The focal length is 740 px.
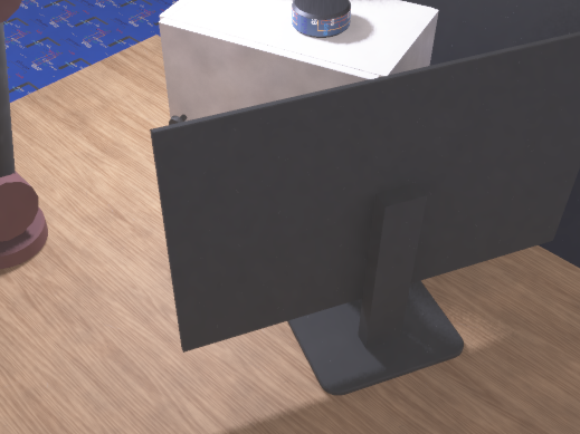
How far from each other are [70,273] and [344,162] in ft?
1.79

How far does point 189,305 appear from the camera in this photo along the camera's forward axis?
887mm

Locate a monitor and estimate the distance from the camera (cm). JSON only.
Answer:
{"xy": [360, 194], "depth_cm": 87.7}

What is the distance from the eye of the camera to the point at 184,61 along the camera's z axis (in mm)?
1122

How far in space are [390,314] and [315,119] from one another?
35.4 centimetres

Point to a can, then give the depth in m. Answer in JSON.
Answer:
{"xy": [321, 13], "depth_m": 1.042}

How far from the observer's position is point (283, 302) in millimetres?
955

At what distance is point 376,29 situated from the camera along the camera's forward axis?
3.548 ft

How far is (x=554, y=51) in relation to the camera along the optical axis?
2.779ft

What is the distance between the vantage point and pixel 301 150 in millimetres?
795

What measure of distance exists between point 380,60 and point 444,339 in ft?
1.32

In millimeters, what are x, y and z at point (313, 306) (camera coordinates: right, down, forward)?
(31, 119, 984)

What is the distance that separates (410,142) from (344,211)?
0.11m

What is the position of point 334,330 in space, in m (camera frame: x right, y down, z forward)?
(0.065, 0.165, 1.073)

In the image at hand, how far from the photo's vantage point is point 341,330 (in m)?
1.07

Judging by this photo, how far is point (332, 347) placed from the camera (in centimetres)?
105.1
